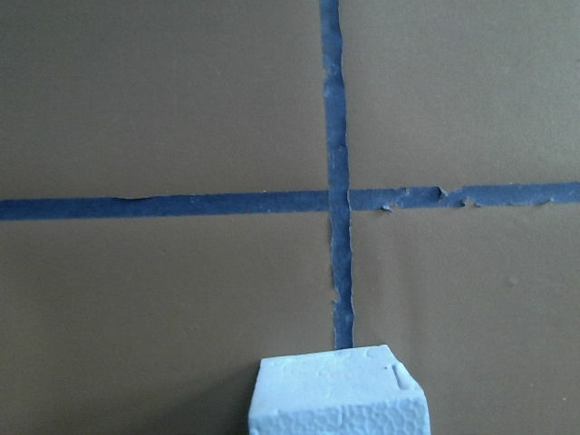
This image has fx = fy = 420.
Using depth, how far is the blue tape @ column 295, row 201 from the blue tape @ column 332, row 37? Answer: 7.8 cm
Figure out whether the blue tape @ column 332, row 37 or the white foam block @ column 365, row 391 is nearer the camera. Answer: the white foam block
